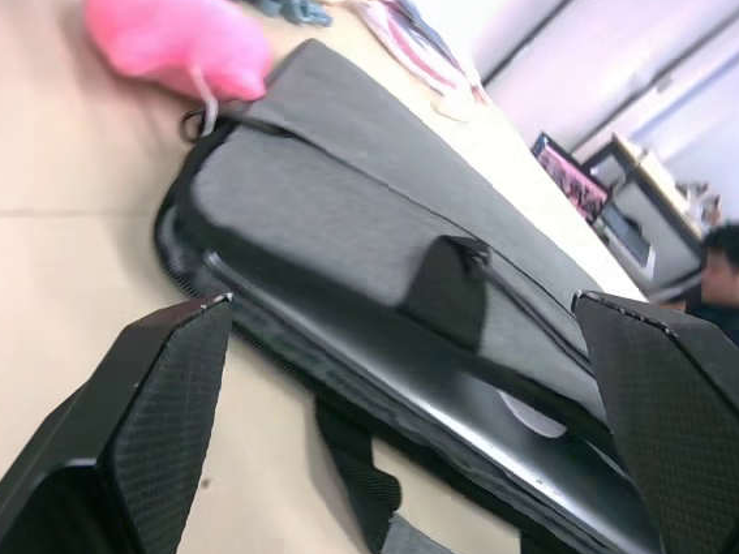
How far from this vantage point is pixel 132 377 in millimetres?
65

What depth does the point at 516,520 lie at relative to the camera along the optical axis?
0.250 metres

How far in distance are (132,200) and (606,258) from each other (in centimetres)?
65.5

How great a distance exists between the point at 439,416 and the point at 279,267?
0.102m

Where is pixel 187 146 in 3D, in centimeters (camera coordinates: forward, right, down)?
(25.5, -9.3, -6.6)

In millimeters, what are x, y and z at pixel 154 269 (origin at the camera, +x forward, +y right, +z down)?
(207, -88, -3)

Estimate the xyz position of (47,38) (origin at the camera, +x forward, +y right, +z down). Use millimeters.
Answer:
(240, -157, -116)

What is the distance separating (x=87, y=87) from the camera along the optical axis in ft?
0.781

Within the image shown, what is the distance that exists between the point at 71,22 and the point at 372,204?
7.17 inches

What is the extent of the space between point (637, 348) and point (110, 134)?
235 millimetres

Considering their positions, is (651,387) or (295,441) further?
(295,441)

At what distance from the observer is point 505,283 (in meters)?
0.257

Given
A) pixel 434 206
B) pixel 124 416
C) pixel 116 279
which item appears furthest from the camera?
pixel 434 206

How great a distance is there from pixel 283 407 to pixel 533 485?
0.429 feet

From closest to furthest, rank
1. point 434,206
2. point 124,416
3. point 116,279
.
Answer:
1. point 124,416
2. point 116,279
3. point 434,206

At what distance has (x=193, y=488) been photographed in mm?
80

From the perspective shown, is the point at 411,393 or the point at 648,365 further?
the point at 411,393

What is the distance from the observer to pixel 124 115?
24.3 centimetres

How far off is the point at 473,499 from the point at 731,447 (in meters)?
0.202

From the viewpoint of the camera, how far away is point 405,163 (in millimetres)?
302

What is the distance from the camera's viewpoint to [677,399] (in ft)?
0.233

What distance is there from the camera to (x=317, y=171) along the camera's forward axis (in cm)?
24.9
